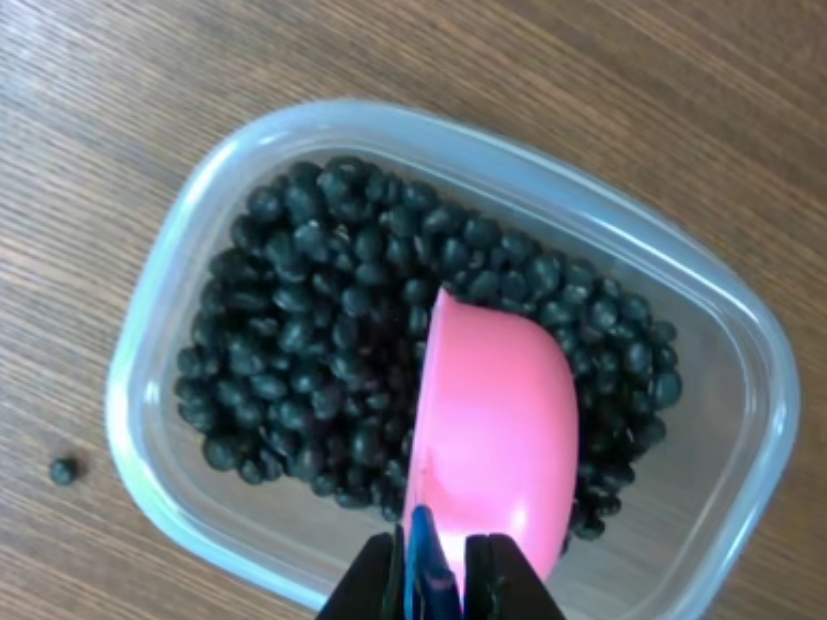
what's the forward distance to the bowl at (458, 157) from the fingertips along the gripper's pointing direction roughly 8.4 cm
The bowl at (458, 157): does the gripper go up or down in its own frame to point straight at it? up
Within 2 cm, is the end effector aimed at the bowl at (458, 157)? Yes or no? no
